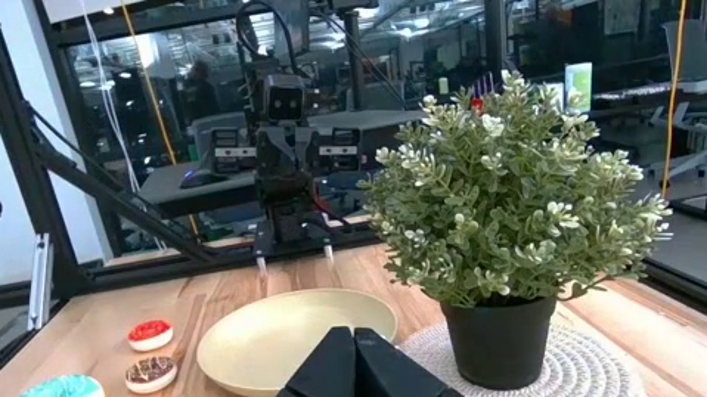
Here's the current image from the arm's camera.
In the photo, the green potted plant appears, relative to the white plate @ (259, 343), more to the right.
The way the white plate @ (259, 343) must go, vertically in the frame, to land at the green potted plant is up.
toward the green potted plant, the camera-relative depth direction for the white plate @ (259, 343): closer
